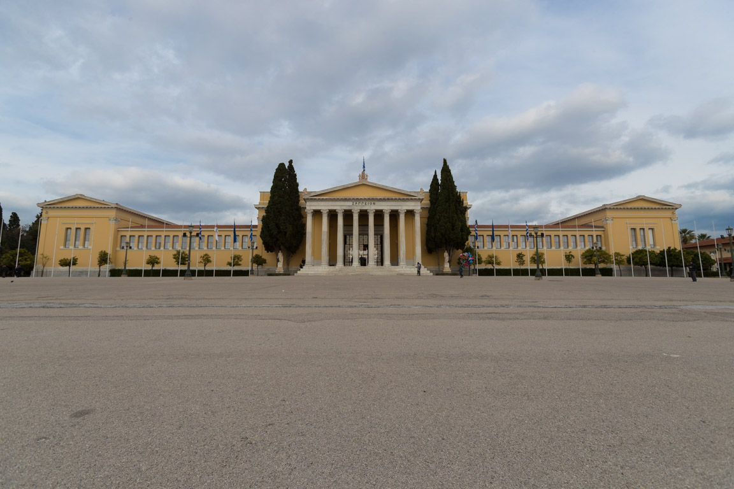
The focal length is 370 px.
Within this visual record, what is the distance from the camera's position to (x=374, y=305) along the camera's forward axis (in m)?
9.81

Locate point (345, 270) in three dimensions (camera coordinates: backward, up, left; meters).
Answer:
(-40.28, -2.78, 2.30)

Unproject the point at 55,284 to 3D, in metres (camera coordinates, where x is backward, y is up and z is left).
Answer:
(-20.55, -2.23, 17.12)

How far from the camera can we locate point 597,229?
172ft

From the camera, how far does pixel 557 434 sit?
2.42m

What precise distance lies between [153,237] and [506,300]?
53006mm

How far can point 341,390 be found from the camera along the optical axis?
323 cm

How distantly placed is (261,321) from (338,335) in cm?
206

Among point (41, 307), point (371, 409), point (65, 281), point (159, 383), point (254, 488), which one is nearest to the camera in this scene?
point (254, 488)

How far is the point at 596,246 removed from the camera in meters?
41.9

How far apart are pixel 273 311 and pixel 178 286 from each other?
13161 mm

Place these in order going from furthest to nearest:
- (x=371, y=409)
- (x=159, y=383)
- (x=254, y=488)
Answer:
(x=159, y=383)
(x=371, y=409)
(x=254, y=488)

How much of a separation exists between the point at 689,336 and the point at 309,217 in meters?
40.6

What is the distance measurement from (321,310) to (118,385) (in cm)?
538

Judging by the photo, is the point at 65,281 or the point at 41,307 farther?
the point at 65,281

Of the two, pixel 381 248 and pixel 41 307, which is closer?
pixel 41 307

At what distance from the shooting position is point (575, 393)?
315 cm

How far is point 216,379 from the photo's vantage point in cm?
353

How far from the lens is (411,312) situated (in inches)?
328

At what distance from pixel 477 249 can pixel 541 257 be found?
873 centimetres

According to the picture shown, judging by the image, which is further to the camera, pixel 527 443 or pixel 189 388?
pixel 189 388

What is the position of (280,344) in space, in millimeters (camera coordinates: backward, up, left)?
(-5016, -1348, 1168)

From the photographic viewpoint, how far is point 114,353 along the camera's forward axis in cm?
449
